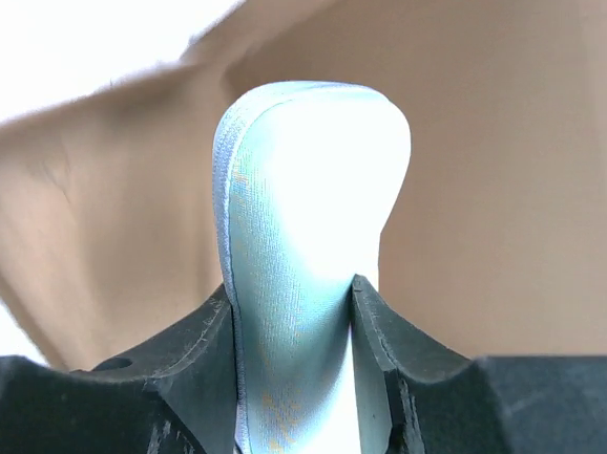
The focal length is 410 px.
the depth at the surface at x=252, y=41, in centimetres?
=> I'd say 31.7 centimetres.
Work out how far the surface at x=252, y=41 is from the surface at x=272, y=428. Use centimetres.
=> Estimated: 28.5 centimetres.
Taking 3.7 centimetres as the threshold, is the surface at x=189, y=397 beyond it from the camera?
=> Yes.
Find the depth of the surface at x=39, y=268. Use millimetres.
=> It's about 251 millimetres away.
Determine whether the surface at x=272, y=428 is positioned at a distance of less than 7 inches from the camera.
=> Yes.
